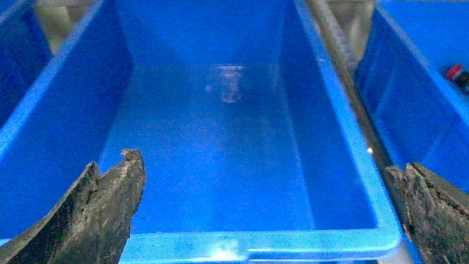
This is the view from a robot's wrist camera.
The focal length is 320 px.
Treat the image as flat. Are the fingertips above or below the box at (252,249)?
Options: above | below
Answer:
above
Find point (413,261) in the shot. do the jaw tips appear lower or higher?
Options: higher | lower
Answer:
higher
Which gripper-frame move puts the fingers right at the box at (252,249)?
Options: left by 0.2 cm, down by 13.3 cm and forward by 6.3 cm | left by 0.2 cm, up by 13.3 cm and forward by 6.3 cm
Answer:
left by 0.2 cm, down by 13.3 cm and forward by 6.3 cm
